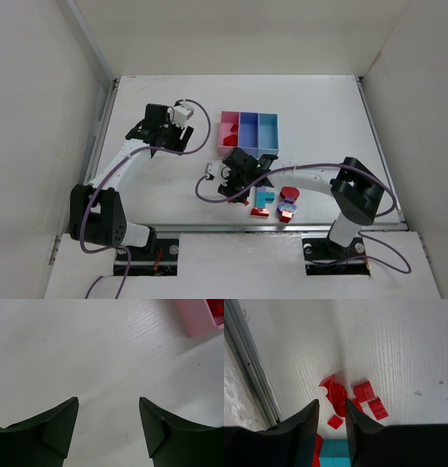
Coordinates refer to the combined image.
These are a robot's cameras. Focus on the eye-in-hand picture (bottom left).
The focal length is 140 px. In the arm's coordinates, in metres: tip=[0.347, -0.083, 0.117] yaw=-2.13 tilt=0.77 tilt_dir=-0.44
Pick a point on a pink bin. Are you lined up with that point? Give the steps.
Pink bin: at (196, 316)
Spot straight below the gripper: (116, 386)
Error right in the picture: about 0.111 m
Error up in the picture: about 0.101 m
Picture right, in the arm's axes = (cos(yaw), sin(yaw)) = (cos(-2.13), sin(-2.13)) = (-0.531, -0.848)
Picture up, in the arm's axes = (-sin(yaw), cos(yaw)) = (0.848, -0.531)
Move = error right * picture right + error up * picture up = 0.111 * (-0.531, -0.848) + 0.101 * (0.848, -0.531) = (0.027, -0.148) m
New position = tip + move = (0.347, -0.083) + (0.027, -0.148) = (0.374, -0.231) m
Distance to move = sqrt(0.027^2 + (-0.148)^2) = 0.150 m
Lined up (within 0.02 m)? 0.150 >= 0.02, so no
